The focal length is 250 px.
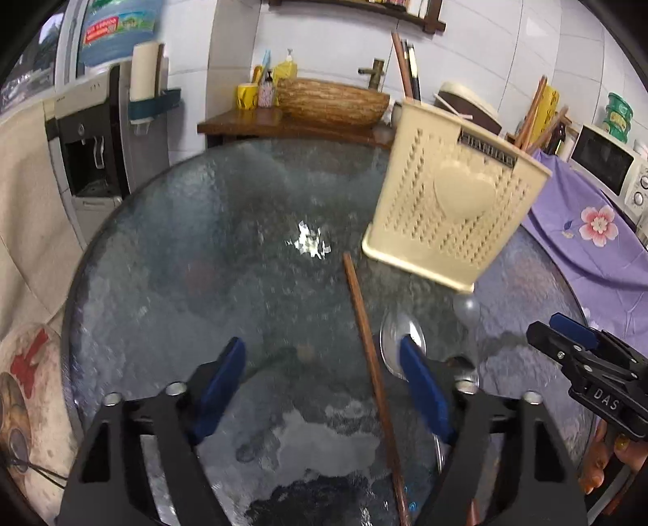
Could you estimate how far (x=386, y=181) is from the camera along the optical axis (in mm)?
198

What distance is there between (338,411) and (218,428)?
7.6cm

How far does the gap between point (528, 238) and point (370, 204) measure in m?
0.389

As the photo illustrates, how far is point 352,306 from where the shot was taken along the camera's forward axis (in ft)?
0.672

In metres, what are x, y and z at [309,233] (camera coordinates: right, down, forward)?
(-0.016, -0.042, 0.267)

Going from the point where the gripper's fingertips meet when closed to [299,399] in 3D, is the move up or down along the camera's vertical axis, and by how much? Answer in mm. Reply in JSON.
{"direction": "down", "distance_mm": 46}

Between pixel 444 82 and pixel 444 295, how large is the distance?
1.128 metres

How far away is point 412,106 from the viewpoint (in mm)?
145

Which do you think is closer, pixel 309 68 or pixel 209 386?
pixel 209 386

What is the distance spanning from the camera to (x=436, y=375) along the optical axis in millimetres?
80

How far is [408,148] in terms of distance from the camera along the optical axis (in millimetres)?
169

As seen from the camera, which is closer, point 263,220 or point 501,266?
point 263,220

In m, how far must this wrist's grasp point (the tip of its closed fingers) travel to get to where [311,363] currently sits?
0.043

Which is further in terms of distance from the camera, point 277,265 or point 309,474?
point 277,265

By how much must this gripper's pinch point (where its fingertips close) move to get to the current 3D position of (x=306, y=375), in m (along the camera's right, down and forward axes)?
(-0.011, 0.034, 0.025)

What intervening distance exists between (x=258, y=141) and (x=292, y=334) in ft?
1.542

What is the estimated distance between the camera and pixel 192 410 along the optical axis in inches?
2.44

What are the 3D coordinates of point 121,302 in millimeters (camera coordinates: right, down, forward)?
(-175, 26, 162)

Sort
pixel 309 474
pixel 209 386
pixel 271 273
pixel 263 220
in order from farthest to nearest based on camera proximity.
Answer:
pixel 263 220, pixel 271 273, pixel 309 474, pixel 209 386

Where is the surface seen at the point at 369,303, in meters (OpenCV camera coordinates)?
(0.039, 0.027, 0.210)

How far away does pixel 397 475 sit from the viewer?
109 mm

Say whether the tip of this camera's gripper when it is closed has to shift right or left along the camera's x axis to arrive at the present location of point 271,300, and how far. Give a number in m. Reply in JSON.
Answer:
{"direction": "left", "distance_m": 0.042}

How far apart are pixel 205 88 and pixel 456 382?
0.900 metres

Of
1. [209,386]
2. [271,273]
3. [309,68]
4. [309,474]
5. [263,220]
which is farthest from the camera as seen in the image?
[309,68]

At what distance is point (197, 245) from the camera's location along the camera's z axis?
22.5 centimetres

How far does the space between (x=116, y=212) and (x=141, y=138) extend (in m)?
0.513

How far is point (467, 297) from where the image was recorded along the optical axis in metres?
0.213
